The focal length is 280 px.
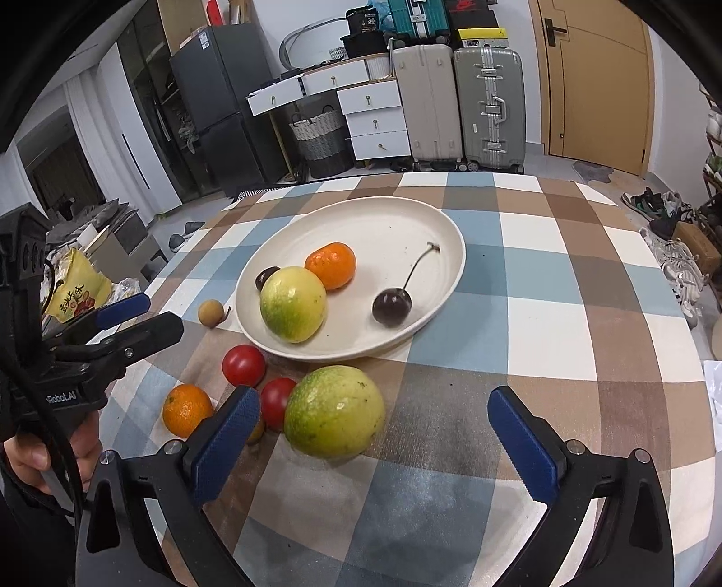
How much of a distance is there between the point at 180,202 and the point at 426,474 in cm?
416.0

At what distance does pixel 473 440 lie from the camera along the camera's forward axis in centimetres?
14.4

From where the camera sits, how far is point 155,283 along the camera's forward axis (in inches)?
15.18

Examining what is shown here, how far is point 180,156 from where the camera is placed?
2341 millimetres

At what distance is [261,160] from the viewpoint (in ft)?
6.99

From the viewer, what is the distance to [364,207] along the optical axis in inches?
12.18

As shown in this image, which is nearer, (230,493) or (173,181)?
(230,493)

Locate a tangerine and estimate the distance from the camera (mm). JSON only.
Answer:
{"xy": [186, 416], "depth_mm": 161}

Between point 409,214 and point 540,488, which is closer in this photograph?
point 540,488

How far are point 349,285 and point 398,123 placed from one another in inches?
77.91

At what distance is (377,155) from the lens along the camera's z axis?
1.93 metres

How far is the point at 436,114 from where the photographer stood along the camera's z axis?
1.56 meters

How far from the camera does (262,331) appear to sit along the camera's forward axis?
0.22 metres

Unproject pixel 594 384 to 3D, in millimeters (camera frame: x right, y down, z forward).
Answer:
(151, 49, 142)

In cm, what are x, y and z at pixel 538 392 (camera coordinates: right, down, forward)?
(10.6, 5.2, 15.2)

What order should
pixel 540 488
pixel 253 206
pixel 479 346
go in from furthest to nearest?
pixel 253 206 > pixel 479 346 > pixel 540 488

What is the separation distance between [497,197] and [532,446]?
32.8 centimetres

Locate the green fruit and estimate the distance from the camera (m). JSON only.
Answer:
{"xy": [334, 411], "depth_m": 0.124}

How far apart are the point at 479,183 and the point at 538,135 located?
2594 millimetres
